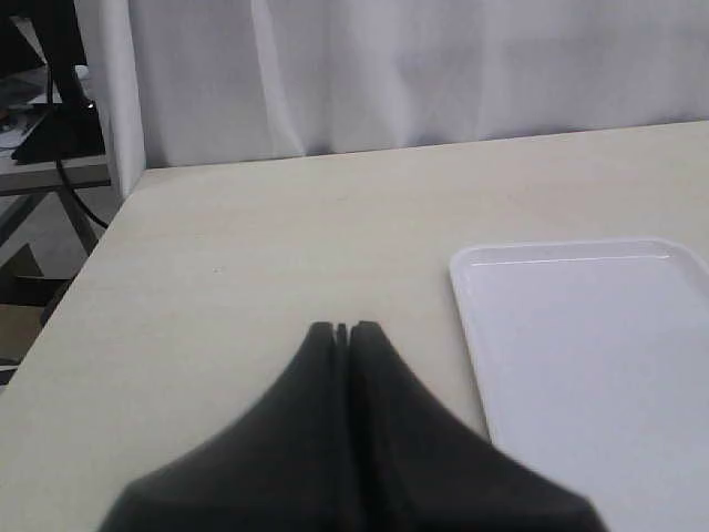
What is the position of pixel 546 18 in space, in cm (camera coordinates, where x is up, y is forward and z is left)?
(24.8, 61.3, -21.6)

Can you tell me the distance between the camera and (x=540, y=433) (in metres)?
0.326

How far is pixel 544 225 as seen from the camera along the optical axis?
0.512m

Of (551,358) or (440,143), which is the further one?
(440,143)

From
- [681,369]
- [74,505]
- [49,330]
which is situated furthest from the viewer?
[49,330]

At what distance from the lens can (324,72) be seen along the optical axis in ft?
2.079

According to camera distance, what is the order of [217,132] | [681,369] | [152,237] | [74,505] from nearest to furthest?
[74,505], [681,369], [152,237], [217,132]

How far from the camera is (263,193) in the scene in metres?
0.612

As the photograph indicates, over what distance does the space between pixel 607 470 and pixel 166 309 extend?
33.4 cm

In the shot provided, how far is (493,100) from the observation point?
2.166 ft

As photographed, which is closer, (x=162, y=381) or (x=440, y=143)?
(x=162, y=381)

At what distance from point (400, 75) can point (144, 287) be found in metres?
0.370

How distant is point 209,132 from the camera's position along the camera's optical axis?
2.189ft

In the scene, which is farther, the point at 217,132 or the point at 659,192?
the point at 217,132

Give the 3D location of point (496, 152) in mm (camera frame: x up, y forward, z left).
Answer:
(106, 654, -173)

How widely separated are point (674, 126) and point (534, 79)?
18.8 cm

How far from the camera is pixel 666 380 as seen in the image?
0.351m

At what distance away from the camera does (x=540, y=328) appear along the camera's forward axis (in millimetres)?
398

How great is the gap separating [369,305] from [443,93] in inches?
13.01

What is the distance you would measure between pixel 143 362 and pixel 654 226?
447 mm

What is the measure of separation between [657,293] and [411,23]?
0.377 metres

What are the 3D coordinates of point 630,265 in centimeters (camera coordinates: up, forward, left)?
(-2.0, 45.0, -22.7)

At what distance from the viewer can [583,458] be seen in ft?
1.021
